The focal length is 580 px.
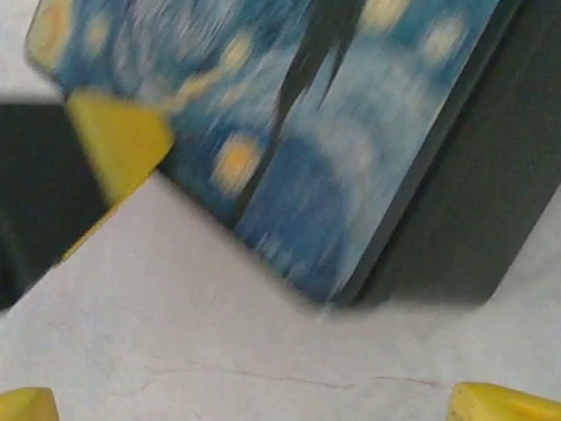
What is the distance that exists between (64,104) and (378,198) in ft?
0.316

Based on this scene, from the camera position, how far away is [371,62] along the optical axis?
0.149m

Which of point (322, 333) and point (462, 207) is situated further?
point (322, 333)

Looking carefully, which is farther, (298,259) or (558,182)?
(558,182)

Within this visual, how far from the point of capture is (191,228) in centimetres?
31.6

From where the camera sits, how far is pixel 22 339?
424mm

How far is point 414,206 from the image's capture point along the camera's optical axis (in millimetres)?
140

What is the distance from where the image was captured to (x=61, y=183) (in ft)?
0.545

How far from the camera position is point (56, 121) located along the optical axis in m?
0.167

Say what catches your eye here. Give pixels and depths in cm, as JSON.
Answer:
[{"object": "box", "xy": [366, 18], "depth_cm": 15.1}]

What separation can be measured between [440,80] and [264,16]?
0.064m

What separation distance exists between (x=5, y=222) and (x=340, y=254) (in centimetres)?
9.4

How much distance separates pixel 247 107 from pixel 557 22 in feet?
0.276

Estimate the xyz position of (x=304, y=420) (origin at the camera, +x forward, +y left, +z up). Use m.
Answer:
(0.252, -0.010, -0.090)

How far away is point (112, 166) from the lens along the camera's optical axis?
0.172m

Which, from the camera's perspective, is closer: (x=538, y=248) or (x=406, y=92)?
(x=406, y=92)

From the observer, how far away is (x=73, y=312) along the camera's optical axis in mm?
384

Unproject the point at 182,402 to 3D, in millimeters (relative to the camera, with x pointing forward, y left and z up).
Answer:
(303, 52, -101)
